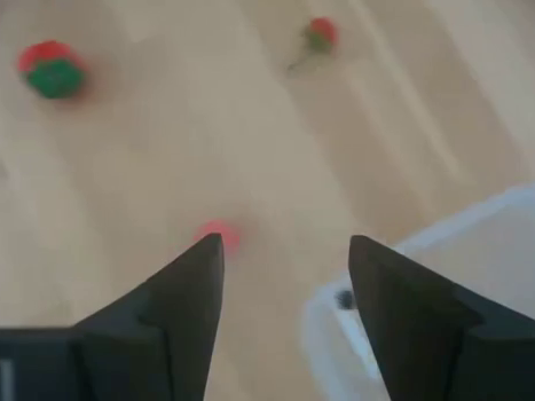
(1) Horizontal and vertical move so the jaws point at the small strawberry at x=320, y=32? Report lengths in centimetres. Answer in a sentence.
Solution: To face the small strawberry at x=320, y=32 head-on, the hand should translate 4.2 centimetres to the right and 7.4 centimetres up.
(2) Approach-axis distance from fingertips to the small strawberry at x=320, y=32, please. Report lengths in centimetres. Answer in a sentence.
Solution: The along-axis distance from the fingertips to the small strawberry at x=320, y=32 works out to 24.4 centimetres.
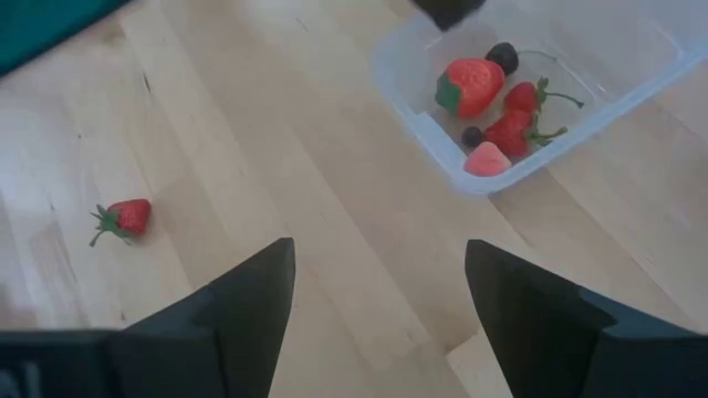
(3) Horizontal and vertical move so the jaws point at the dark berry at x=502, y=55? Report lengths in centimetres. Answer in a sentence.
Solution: To face the dark berry at x=502, y=55 head-on, the hand should translate 10.9 centimetres to the right and 6.3 centimetres up.
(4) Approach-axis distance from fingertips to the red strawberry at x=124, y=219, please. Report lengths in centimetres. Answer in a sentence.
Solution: The along-axis distance from the fingertips to the red strawberry at x=124, y=219 works out to 18.4 centimetres.
